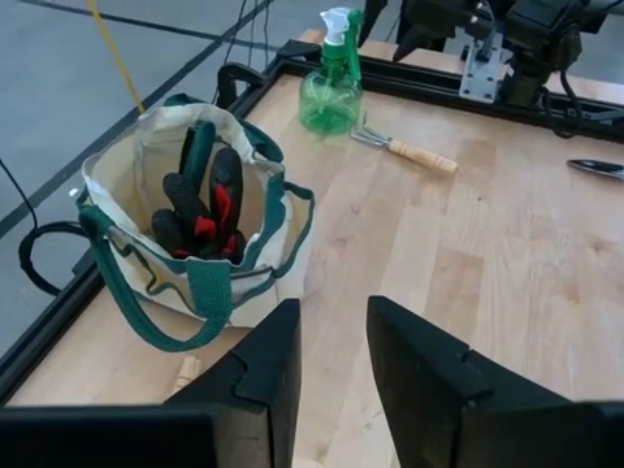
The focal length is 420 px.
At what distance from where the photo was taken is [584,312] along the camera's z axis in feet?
1.350

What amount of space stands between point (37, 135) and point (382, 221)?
2038 mm

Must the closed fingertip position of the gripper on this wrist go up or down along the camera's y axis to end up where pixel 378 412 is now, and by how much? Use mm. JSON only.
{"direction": "down", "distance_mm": 123}

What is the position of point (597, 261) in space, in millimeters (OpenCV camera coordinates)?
(300, 30, 455)

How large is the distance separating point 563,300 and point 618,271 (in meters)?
0.082

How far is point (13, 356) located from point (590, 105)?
0.771m

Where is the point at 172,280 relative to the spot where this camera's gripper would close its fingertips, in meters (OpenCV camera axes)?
(-0.100, 0.011, 0.172)

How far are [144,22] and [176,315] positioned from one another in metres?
3.009

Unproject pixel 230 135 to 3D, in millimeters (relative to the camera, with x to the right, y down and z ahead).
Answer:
(-69, -82, 351)

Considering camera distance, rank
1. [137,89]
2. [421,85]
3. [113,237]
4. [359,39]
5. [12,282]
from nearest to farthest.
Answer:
[113,237]
[359,39]
[421,85]
[12,282]
[137,89]

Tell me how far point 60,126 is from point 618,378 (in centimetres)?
227.2

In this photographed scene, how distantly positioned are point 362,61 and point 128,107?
1.769 metres

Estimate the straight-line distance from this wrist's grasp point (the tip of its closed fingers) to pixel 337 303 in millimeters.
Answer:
300

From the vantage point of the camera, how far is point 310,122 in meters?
0.590

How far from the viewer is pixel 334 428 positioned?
0.328m

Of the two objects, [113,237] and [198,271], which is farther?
[113,237]

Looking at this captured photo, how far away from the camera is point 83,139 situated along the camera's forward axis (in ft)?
6.254

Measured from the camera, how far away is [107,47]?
253.1cm

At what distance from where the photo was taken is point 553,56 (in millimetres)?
569

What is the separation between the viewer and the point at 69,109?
2.065 metres

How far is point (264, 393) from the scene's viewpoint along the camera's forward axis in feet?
0.199

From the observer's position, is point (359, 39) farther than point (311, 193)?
Yes

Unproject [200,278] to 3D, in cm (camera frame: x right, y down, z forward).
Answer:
(-6.6, 2.6, 24.5)

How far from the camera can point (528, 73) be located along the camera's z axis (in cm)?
59.3

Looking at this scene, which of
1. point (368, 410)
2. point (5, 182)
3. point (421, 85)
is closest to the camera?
point (368, 410)

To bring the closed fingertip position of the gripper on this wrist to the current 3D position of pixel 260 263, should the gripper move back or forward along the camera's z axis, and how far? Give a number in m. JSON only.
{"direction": "forward", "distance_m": 0.175}

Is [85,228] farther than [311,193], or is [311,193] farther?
[311,193]
